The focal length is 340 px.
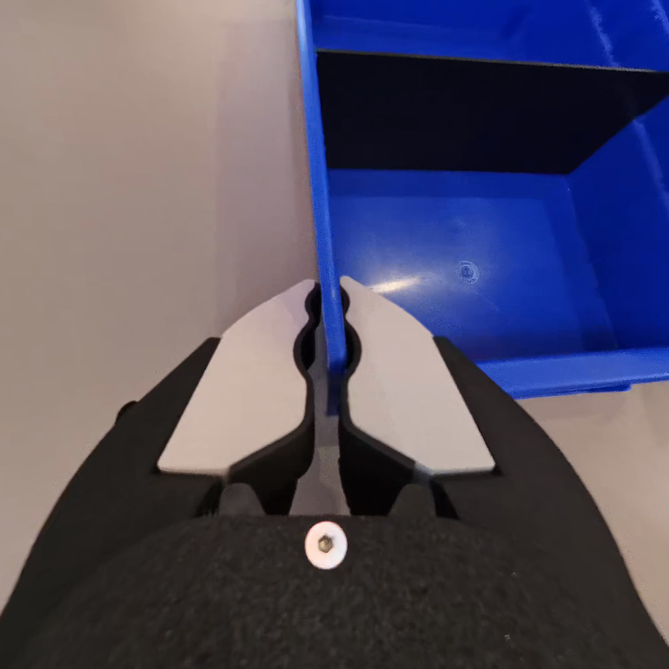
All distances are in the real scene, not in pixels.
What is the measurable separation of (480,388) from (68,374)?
0.18m

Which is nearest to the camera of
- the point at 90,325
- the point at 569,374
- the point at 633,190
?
the point at 569,374

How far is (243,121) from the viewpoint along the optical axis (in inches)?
8.23

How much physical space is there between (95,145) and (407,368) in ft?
0.74

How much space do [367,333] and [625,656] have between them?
70 mm

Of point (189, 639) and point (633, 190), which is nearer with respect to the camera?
point (189, 639)

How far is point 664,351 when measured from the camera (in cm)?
16.3

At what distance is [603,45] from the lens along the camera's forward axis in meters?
0.20

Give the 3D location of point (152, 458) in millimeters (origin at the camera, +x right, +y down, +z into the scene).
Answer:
(-34, 23, 66)

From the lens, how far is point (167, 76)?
0.21m

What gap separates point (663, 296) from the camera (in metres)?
0.18

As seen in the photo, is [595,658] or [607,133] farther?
[607,133]

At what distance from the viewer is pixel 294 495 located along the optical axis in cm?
17.3

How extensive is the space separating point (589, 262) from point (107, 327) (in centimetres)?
28.9

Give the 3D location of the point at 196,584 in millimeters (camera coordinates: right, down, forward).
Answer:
(-18, 33, 48)

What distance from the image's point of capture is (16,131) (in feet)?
0.61

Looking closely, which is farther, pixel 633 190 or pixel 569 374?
pixel 633 190

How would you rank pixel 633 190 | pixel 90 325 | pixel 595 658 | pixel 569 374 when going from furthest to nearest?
pixel 633 190, pixel 90 325, pixel 569 374, pixel 595 658

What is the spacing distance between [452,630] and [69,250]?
22.0 centimetres

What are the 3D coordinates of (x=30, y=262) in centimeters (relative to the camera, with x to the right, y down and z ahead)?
(-15.8, -3.9, 17.3)

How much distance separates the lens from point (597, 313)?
21.4 cm

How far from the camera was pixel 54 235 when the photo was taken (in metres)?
0.18

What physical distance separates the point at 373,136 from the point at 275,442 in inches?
7.08
